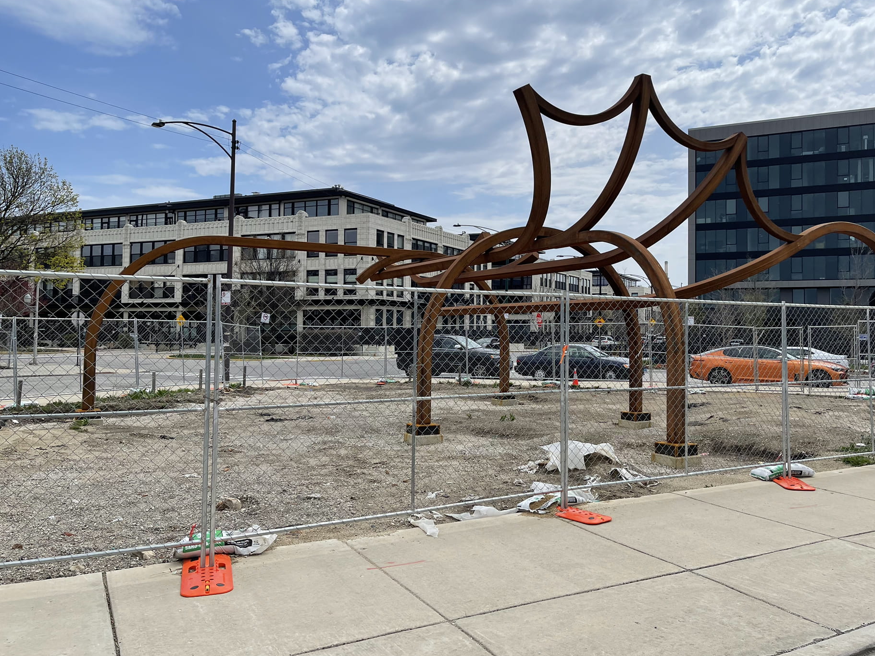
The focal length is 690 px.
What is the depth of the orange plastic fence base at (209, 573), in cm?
465.2
